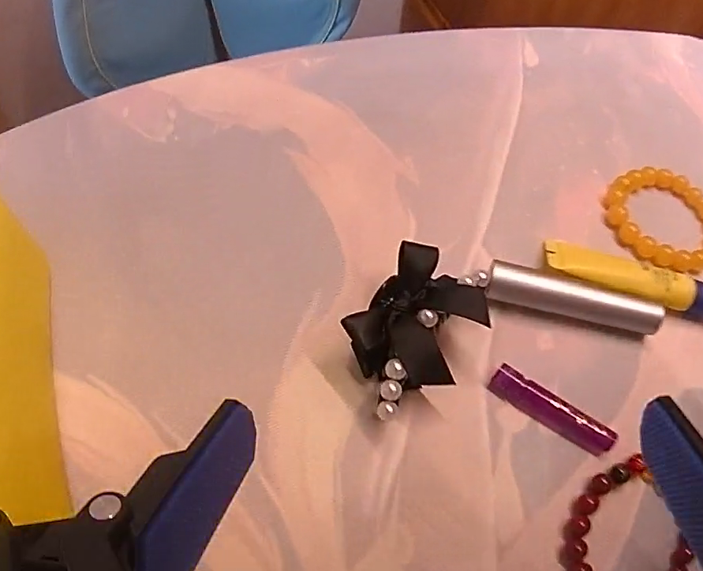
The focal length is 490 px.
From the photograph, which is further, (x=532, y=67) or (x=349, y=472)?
(x=532, y=67)

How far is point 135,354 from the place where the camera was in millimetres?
198

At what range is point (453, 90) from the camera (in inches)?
10.68

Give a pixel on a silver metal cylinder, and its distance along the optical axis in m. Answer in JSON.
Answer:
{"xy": [573, 299], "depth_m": 0.194}

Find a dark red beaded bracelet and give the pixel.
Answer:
(617, 551)

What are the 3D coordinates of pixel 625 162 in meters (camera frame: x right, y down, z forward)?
(0.161, -0.074, 0.248)

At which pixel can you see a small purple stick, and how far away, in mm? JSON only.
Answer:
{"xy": [550, 409], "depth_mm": 179}

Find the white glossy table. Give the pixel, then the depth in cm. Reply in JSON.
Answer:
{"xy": [199, 196], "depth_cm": 23.5}

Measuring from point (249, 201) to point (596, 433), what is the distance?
0.191m

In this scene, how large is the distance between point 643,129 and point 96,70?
2.112ft

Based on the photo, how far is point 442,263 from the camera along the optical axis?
217 millimetres

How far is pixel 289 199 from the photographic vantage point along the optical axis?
0.234m

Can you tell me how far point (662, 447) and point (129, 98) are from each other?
1.052 feet

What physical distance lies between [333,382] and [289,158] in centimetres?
12.0

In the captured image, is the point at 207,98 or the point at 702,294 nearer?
the point at 702,294

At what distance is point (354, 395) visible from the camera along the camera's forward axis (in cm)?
19.0

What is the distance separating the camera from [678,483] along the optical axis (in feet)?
0.255

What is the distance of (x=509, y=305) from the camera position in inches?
8.15

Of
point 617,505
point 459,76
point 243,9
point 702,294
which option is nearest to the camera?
point 617,505

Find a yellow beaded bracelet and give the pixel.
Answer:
(664, 220)

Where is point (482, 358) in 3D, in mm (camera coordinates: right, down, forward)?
(54, 31, 196)

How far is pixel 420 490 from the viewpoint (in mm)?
172
